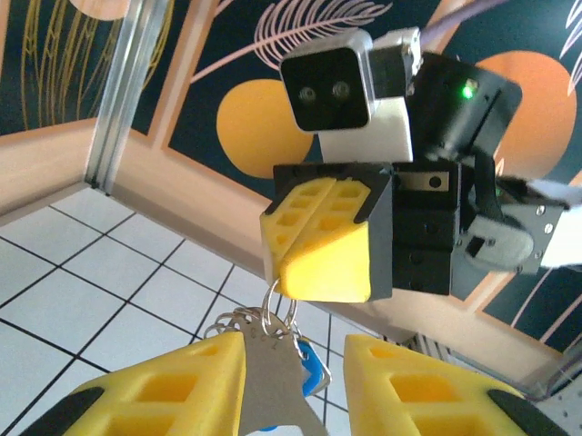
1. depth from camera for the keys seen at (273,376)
Approximately 12.9 centimeters.
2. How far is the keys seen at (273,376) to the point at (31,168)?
Approximately 57.1 centimeters.
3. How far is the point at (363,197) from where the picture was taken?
Approximately 15.5 centimeters.
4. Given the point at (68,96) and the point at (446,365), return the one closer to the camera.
The point at (446,365).
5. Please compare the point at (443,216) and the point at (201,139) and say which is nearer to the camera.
The point at (443,216).
